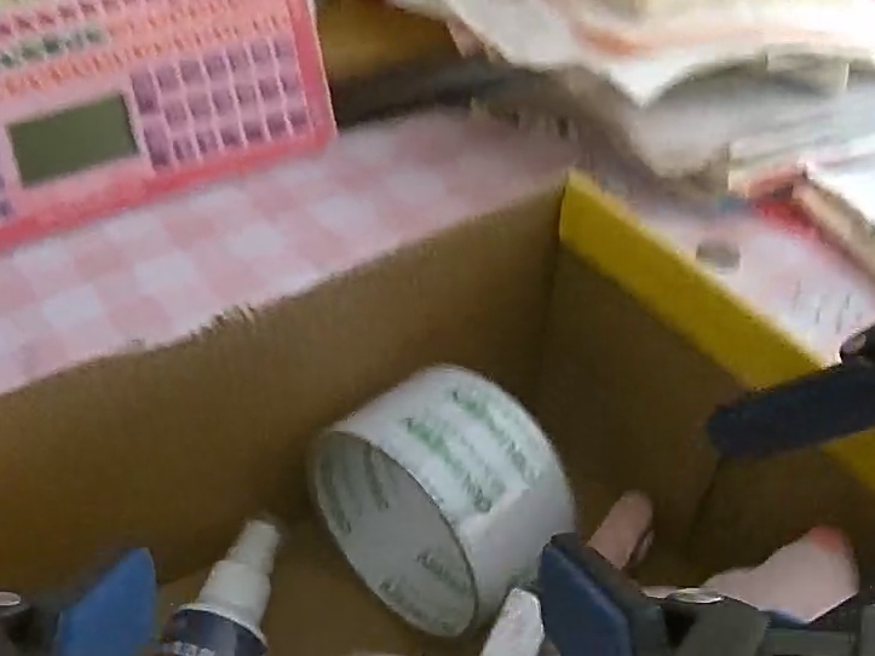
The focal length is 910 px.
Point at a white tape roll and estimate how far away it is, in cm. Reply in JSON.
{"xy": [445, 495], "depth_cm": 25.7}
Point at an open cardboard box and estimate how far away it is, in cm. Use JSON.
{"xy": [228, 386], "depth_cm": 27.6}
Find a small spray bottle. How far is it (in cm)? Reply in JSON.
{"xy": [216, 640], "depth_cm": 26.9}
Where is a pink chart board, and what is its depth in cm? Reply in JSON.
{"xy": [34, 47], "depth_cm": 45.4}
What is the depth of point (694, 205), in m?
0.524
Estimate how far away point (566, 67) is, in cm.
46.7
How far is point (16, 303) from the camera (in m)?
0.445
